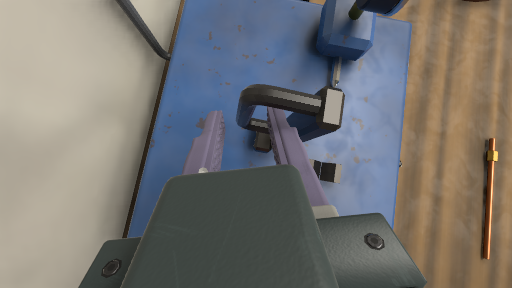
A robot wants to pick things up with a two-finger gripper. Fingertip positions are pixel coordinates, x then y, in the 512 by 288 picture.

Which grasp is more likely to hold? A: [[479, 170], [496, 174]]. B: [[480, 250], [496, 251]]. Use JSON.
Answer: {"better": "A", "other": "off_balance"}

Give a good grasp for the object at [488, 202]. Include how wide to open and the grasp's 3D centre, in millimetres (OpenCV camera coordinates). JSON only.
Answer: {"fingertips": [[478, 195], [499, 198]], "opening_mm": 36, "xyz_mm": [393, 89, 373]}

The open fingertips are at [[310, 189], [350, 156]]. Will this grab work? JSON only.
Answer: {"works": false, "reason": "slips"}

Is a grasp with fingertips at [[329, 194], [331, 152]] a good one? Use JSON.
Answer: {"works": true}

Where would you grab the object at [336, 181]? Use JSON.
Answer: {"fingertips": [[322, 198], [339, 148]]}

